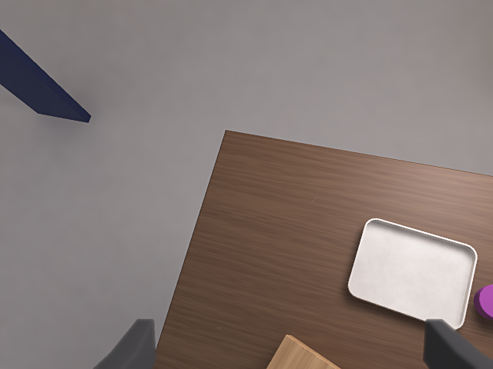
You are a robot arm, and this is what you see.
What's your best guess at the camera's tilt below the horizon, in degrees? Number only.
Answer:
68
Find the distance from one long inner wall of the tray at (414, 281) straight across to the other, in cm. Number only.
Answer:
9.9
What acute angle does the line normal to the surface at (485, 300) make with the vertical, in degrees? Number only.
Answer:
0
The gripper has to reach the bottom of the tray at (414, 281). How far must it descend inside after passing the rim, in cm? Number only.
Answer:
1.1
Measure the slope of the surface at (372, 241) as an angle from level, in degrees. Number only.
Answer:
0
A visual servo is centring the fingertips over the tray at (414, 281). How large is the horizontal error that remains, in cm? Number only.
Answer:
14.0
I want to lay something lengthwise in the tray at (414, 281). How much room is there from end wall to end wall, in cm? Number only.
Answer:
12.9
